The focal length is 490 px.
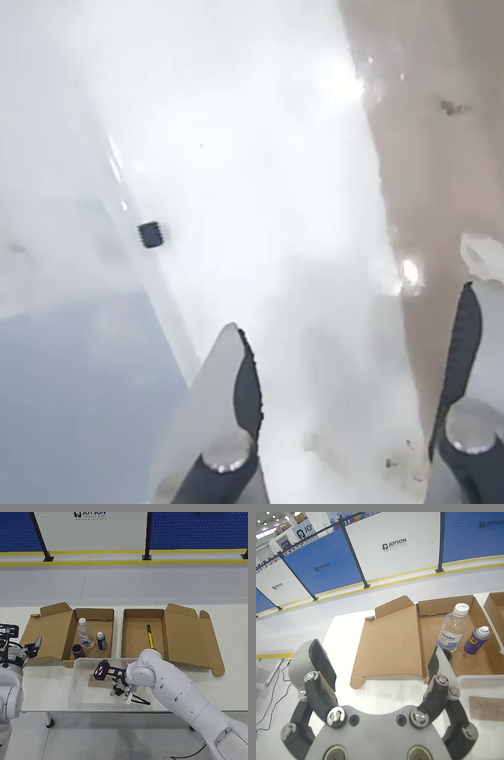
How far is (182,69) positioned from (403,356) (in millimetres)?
119

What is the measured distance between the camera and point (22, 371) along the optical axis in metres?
0.210

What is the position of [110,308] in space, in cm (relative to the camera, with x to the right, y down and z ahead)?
(-5.1, 2.1, 19.3)

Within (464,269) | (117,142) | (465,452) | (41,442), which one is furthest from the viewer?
(41,442)

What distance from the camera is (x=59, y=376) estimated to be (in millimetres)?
204

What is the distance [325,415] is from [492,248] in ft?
0.269

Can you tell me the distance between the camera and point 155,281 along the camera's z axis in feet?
0.609

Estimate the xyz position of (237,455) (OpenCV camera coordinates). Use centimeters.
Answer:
(-0.3, 3.6, 8.4)

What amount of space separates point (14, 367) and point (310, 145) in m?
0.148

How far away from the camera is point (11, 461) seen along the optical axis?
0.718ft

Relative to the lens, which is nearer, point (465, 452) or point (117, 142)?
point (465, 452)

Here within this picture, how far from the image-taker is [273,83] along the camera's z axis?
6.47 inches

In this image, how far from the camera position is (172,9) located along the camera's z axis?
17.3 centimetres

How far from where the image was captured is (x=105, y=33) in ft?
0.596

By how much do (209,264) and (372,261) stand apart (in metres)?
0.057

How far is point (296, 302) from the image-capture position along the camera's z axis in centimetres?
16.9

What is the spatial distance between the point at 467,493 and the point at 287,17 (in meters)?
0.145

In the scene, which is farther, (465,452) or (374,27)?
(374,27)

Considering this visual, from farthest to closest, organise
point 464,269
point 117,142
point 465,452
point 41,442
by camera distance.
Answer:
1. point 41,442
2. point 117,142
3. point 464,269
4. point 465,452

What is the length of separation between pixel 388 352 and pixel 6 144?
15.5 centimetres

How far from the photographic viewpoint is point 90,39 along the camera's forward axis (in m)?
0.184

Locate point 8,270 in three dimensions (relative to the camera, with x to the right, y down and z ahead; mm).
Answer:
(-92, 8, 206)

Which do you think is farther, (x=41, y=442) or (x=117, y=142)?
(x=41, y=442)
